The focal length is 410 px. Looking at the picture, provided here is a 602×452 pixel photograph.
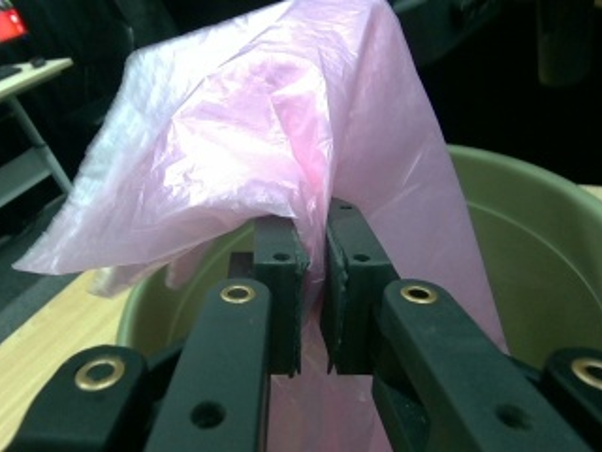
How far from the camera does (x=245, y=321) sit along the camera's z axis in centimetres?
6.5

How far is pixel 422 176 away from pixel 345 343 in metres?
0.08

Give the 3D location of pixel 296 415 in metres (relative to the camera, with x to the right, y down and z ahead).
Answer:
(-0.001, 0.051, 0.110)

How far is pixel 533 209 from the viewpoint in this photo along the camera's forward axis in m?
0.21

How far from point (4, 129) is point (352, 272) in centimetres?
226.7

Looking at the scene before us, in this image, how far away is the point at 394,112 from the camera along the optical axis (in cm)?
13.5

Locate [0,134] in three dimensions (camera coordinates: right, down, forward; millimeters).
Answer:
(-1400, -426, 1794)

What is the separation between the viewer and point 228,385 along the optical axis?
5.3 centimetres

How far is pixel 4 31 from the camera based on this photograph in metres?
1.70

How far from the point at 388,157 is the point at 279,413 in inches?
3.37

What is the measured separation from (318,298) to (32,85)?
179.3cm

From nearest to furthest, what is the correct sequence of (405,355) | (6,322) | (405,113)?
1. (405,355)
2. (405,113)
3. (6,322)

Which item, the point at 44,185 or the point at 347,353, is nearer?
the point at 347,353

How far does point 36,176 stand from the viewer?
1.88 meters

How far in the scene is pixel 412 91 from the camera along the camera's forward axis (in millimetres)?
141

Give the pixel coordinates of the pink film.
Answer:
[277, 121]

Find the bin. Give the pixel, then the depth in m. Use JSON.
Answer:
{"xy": [550, 255], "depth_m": 0.205}

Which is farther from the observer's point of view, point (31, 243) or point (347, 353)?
point (31, 243)

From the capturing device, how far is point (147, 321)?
0.19 meters
